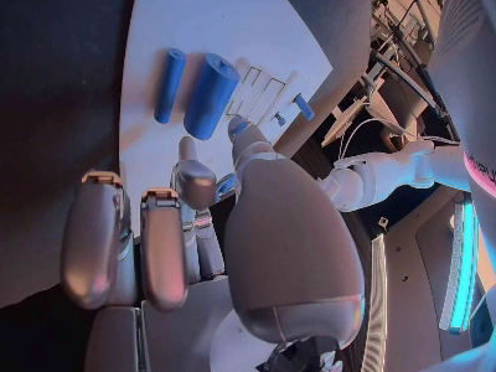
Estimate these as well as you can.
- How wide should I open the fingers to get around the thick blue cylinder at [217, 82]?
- 29 mm, roughly.
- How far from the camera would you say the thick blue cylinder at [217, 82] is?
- The thick blue cylinder at [217, 82] sits about 116 mm away.
